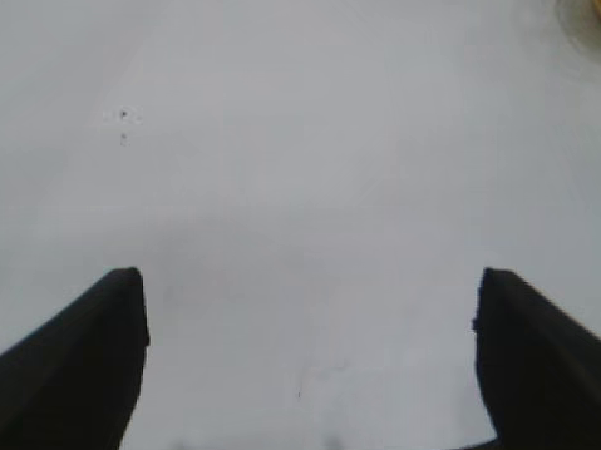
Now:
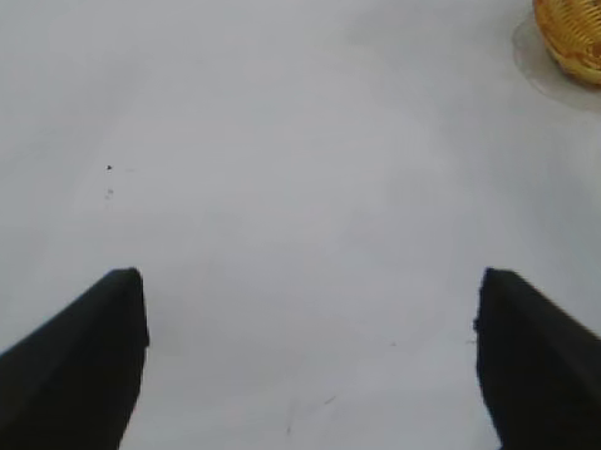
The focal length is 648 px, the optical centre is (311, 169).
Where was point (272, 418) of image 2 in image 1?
[281, 382]
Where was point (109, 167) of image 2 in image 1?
[122, 110]
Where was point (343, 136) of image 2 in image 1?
[367, 89]
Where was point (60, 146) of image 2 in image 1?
[70, 84]
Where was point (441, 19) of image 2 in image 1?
out of view
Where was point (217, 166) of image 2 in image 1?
[233, 115]
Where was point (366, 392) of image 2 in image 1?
[378, 363]
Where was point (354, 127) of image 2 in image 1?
[379, 80]
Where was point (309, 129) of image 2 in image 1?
[331, 81]
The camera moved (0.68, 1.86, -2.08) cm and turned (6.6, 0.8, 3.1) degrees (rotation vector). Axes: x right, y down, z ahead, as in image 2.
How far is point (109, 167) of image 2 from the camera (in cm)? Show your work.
Match in image 1: (122, 110)
Lens distortion: small
Without the rotation = (122, 110) rotated by (-6.6, -0.8, -3.1) degrees = (112, 195)
Parallax in y = 195 - 167 = 28 px
Pixels from centre = 195 - 169 = 26 px
Depth = (focal length * move down - pixels from centre * move ahead) / parallax = (648 * 1.86 - 26 * (-2.08)) / 28 = (1205.28 - (-54.08)) / 28 = 1259.36 / 28 = 45.0 cm
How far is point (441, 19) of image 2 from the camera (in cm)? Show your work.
Match in image 1: out of view, so can't triangulate
Depth ≈ 50.9 cm
